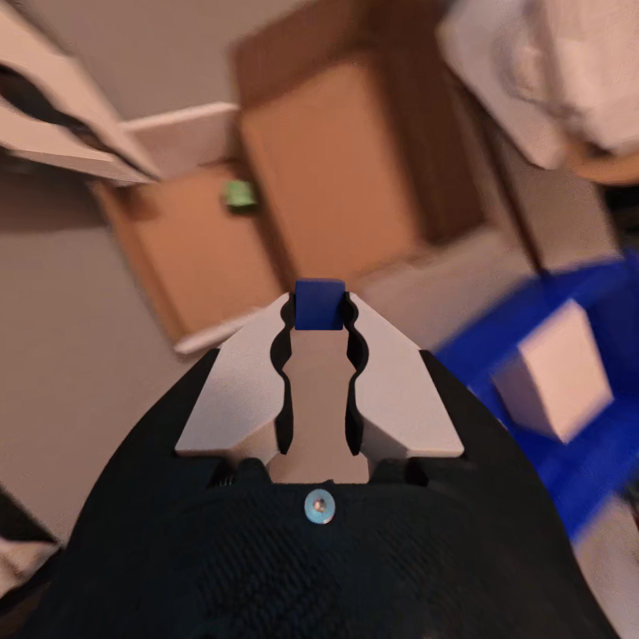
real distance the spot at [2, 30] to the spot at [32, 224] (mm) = 122
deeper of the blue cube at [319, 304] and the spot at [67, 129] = spot at [67, 129]
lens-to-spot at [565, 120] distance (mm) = 243
